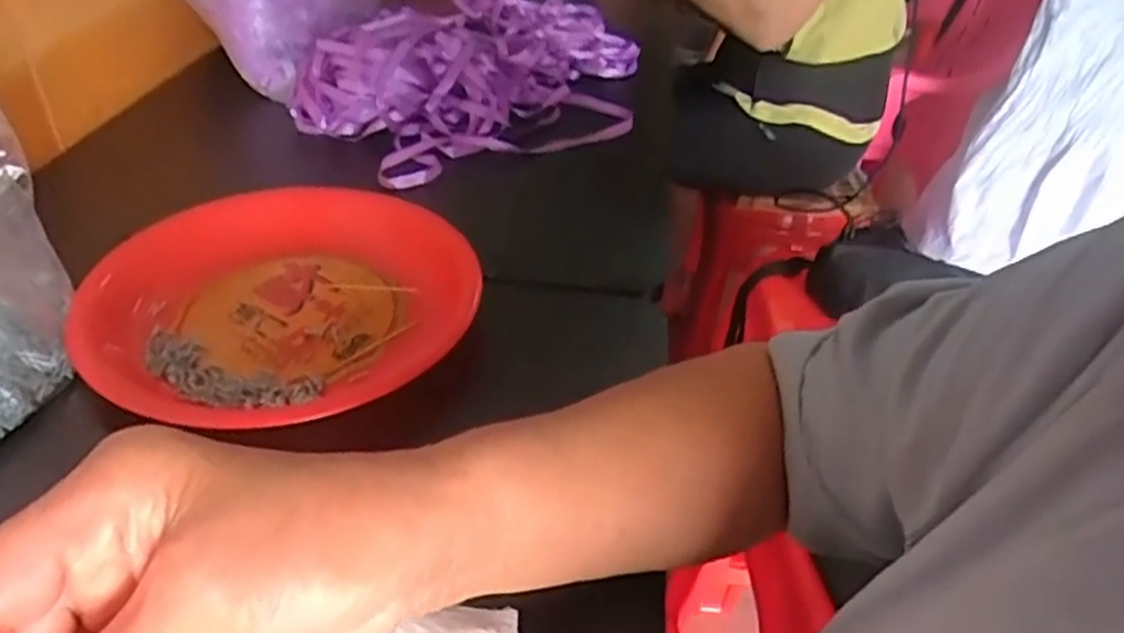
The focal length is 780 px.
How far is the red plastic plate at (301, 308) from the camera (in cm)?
48.9
